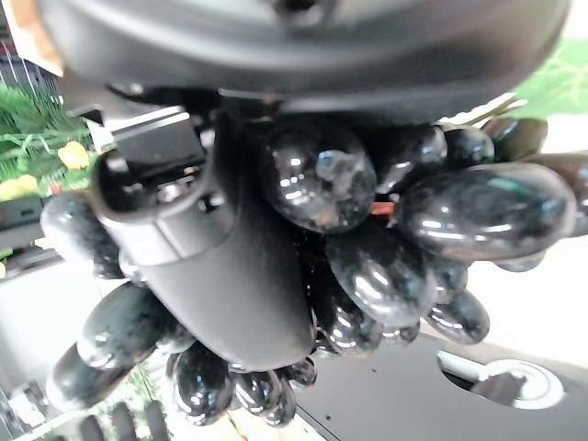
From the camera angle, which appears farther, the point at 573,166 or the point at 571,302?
the point at 571,302

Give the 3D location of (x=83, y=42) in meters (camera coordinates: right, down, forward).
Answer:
(-0.031, -0.027, 0.040)

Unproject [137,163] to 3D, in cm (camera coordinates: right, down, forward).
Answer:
(-3.2, -1.3, 5.7)

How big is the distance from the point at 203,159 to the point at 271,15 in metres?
0.03

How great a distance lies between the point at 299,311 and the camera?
0.280 ft

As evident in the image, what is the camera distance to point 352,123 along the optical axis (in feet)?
0.21

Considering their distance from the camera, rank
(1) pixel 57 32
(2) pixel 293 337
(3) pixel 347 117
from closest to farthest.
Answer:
1. (1) pixel 57 32
2. (3) pixel 347 117
3. (2) pixel 293 337

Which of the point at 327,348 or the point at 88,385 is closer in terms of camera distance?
the point at 88,385

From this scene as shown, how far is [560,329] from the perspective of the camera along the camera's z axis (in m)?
0.48

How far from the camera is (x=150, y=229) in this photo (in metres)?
0.05

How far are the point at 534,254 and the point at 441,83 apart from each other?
1.73 inches

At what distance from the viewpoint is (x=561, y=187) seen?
60mm

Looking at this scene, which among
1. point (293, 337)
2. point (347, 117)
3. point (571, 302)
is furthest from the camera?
point (571, 302)

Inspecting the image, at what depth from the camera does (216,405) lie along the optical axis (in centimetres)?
9.1

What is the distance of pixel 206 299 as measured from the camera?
64 mm

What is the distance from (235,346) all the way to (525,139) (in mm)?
107

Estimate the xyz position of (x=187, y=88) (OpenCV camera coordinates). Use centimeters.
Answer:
(-1.9, -2.5, 5.1)

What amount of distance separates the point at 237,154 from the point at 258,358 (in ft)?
0.19

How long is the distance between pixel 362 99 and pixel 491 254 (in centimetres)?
4.5

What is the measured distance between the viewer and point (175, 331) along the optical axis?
0.08 m

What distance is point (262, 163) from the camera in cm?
6.1

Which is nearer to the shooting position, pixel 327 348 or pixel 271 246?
pixel 271 246

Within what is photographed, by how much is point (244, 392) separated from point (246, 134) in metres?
0.08
